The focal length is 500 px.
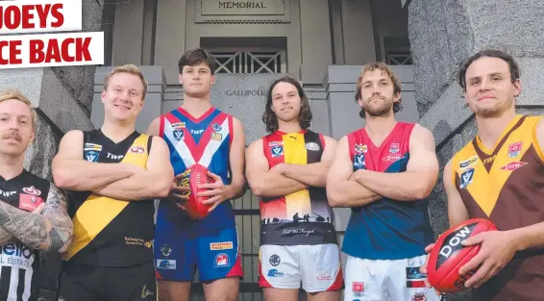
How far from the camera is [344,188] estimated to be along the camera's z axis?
3.49 meters

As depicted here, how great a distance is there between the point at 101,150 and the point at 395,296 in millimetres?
2243

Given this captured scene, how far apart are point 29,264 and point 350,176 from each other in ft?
7.15

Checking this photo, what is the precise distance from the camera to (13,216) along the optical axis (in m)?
2.82

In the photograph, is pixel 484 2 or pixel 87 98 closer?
pixel 484 2

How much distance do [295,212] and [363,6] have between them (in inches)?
333

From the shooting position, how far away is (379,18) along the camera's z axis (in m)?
11.4

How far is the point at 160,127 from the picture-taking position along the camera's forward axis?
423 centimetres

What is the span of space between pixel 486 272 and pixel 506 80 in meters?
1.26

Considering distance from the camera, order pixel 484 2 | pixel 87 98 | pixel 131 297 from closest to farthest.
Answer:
1. pixel 131 297
2. pixel 484 2
3. pixel 87 98

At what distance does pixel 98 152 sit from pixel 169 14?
25.5 ft

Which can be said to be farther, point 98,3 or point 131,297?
point 98,3

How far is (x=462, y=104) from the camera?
4494 millimetres

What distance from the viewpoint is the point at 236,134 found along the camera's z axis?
4248 mm

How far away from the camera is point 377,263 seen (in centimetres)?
337

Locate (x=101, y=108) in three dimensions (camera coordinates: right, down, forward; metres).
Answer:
(-3.05, -0.76, 8.78)

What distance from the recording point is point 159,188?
3.29 m

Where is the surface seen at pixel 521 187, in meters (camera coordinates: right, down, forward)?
(1.39, 0.20, 2.83)

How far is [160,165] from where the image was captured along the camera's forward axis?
3.40 m

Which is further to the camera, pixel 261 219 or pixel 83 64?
pixel 83 64

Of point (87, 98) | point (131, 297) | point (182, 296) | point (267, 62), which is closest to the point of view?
point (131, 297)

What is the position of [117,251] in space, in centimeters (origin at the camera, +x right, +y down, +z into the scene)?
(-99, 65, 318)

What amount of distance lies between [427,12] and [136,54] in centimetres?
683
